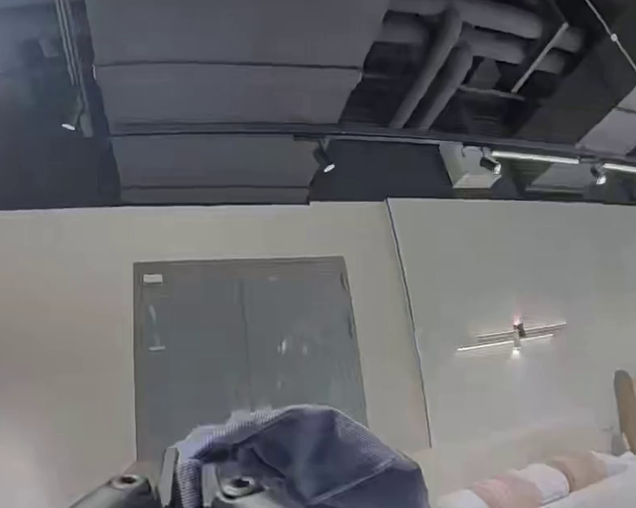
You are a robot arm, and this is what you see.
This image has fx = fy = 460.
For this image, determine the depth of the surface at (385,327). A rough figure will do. 3.2 m
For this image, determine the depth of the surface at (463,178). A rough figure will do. 3.8 m
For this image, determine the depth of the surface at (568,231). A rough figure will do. 4.1 m
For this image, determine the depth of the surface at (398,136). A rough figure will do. 2.8 m
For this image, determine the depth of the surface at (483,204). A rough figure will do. 3.9 m
